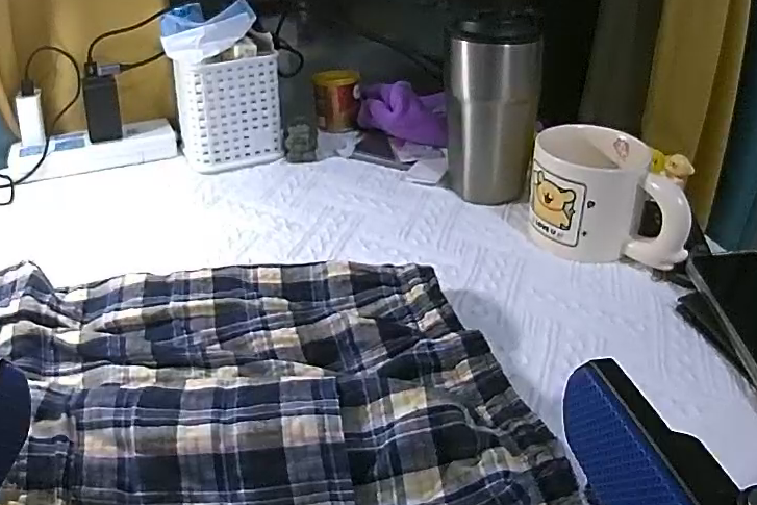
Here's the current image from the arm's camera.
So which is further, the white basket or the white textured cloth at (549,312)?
white basket
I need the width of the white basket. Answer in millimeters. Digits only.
102
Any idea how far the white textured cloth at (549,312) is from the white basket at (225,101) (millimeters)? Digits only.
367
